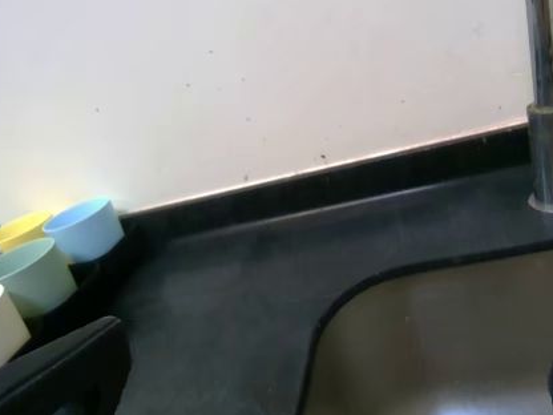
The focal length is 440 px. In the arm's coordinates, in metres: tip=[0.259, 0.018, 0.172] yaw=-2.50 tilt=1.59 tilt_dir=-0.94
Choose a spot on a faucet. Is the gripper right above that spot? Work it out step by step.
Faucet: pixel (552, 88)
Spot straight below the gripper: below the picture
Error right in the picture: about 0.159 m
Error up in the picture: about 0.290 m
Picture right, in the arm's axes = (cos(yaw), sin(yaw)) = (cos(-2.50), sin(-2.50)) = (-0.801, -0.598)
Picture up, in the arm's axes = (-sin(yaw), cos(yaw)) = (0.598, -0.801)
Move = error right * picture right + error up * picture up = 0.159 * (-0.801, -0.598) + 0.290 * (0.598, -0.801) = (0.046, -0.327) m
Goal = tip + move = (0.259, 0.018) + (0.046, -0.327) = (0.305, -0.309) m
Distance to move = sqrt(0.046^2 + (-0.327)^2) = 0.330 m
Lined up (within 0.02 m)? 0.330 >= 0.02, so no
